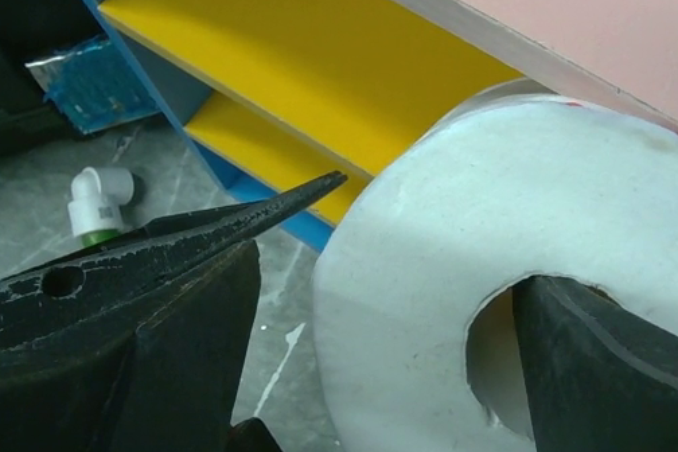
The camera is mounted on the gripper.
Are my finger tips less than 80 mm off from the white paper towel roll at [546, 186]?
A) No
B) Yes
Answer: B
